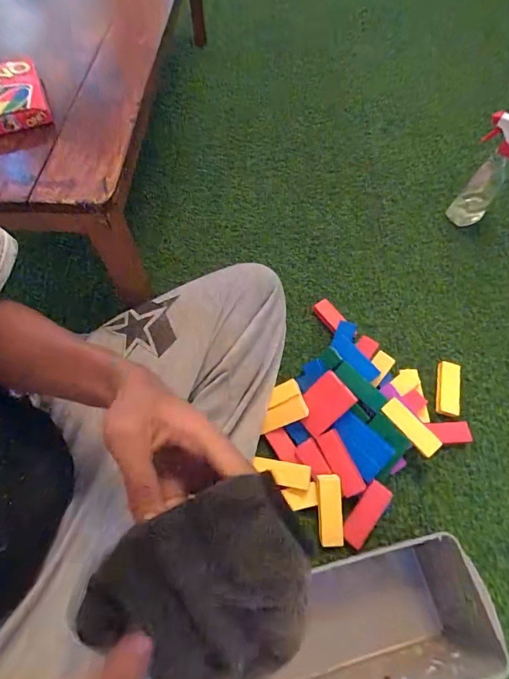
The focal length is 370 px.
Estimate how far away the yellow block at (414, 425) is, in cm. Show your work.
Edge pixels: (387, 401), (435, 452)
Real span ~ 10.2 cm
Span in the image = sqrt((435 - 387)**2 + (452 - 401)**2) = 70 px
Depth = focal length * real span / span in the image = 370 * 10.2 / 70 = 53.9 cm
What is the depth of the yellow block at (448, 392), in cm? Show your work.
Edge pixels: (448, 361), (447, 416)
Real span ~ 9.2 cm
Span in the image = sqrt((448 - 447)**2 + (416 - 361)**2) = 55 px
Depth = focal length * real span / span in the image = 370 * 9.2 / 55 = 61.9 cm
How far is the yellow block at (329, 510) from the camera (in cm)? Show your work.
Edge pixels: (328, 474), (332, 548)
Real span ~ 10.2 cm
Span in the image = sqrt((332 - 328)**2 + (548 - 474)**2) = 74 px
Depth = focal length * real span / span in the image = 370 * 10.2 / 74 = 51.0 cm
